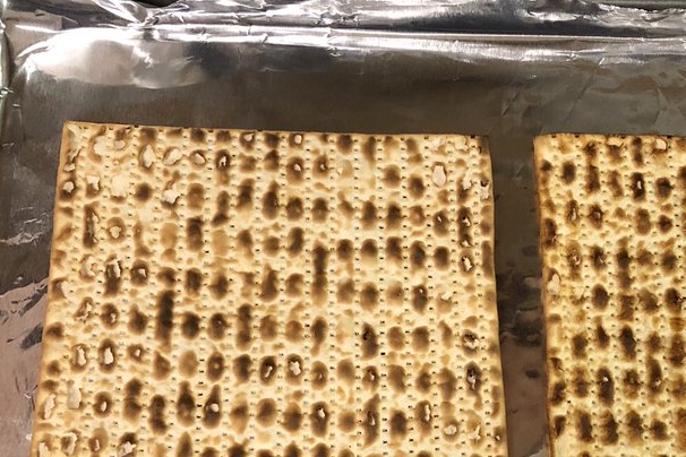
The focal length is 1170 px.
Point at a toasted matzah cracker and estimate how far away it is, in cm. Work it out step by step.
Position in the image: (267, 335)
Endpoints: (43, 335), (496, 330)
Size in the image = √((496 − 43)² + (335 − 330)²) = 453 px
Actual size ≈ 17.3 cm
Distance from the camera = focal length × actual size / size in the image = 1170 × 17.3 / 453 = 44.7 cm
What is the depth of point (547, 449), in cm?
45.1
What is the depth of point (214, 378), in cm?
44.4
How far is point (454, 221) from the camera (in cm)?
46.5
